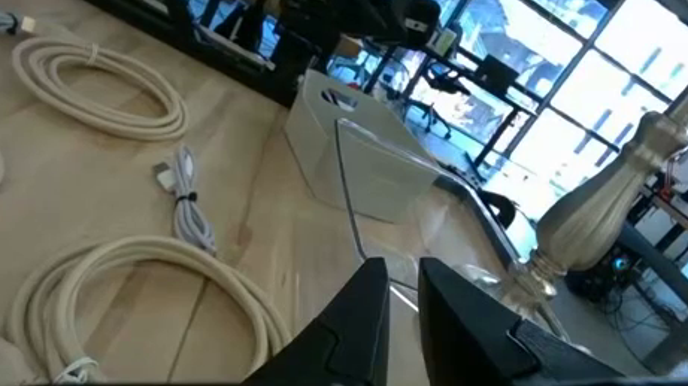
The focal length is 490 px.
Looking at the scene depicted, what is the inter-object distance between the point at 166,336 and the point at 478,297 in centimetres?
23.6

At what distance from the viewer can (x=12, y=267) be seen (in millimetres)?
264

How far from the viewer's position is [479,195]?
2.557 ft

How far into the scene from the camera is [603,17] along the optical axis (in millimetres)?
4014

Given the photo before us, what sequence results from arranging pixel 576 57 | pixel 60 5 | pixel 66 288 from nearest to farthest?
pixel 66 288, pixel 60 5, pixel 576 57

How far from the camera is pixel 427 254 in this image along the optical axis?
53.7cm

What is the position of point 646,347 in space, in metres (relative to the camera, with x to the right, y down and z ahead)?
(1.992, 1.019, 3.060)

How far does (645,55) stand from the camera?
4071 millimetres

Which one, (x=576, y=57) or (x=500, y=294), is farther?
(x=576, y=57)

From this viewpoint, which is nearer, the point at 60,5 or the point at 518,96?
the point at 60,5

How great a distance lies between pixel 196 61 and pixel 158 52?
0.176ft

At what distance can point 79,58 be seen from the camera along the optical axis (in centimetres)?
48.0

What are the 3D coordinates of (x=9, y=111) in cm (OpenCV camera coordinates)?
(-24.8, -6.1, 37.2)

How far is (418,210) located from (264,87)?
28.1 centimetres

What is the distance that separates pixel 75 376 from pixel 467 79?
446.8cm

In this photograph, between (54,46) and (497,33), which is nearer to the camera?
(54,46)

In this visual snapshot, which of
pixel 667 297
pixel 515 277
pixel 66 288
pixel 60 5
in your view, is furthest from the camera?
pixel 667 297

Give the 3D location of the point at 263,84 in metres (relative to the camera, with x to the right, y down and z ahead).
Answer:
(-0.113, -0.154, 0.700)

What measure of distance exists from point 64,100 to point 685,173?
416.5cm

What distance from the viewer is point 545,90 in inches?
170.06

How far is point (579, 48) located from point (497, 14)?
0.78 meters

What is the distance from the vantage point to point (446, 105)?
448.2 centimetres

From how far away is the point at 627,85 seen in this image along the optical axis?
419.7 cm
